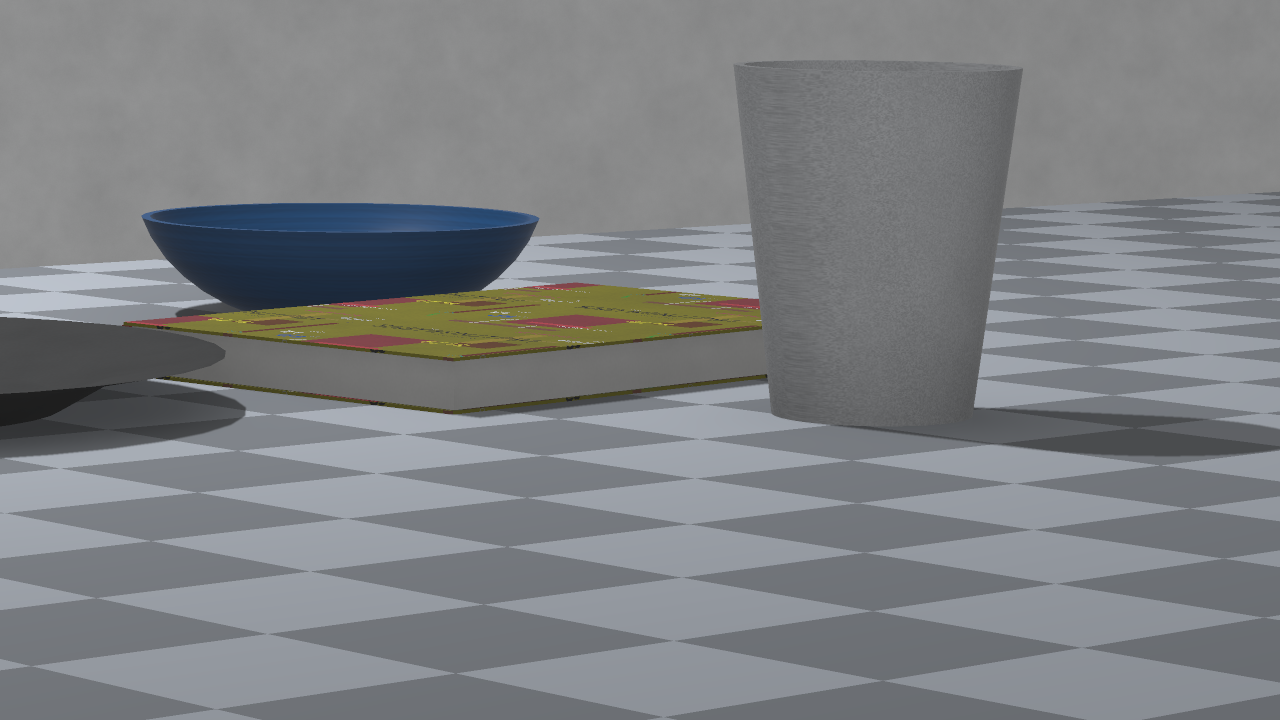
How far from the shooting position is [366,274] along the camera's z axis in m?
1.470

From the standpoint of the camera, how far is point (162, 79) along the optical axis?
13.389ft

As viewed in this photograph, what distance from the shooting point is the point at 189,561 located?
965 mm

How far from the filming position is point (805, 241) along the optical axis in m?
1.220

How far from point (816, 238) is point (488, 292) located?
245mm

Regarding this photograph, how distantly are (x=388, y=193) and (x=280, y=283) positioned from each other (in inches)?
106.11

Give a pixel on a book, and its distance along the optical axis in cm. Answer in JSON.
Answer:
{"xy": [483, 346], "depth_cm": 127.1}

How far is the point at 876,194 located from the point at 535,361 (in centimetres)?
12.0

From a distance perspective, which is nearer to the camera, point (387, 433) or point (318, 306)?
point (387, 433)

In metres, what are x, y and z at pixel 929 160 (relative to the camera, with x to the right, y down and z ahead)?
(0.080, -0.055, 1.211)

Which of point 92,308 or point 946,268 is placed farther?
point 92,308

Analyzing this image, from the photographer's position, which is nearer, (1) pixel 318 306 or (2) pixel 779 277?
(2) pixel 779 277

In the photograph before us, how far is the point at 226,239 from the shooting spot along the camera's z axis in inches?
57.88

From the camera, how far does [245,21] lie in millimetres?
4101

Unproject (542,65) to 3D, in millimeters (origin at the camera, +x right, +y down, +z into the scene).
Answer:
(-94, -283, 4202)

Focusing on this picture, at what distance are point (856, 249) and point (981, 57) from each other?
10.371ft

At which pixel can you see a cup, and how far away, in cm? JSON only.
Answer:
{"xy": [875, 231], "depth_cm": 121.3}

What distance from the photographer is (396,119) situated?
13.647 feet

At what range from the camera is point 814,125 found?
47.68 inches
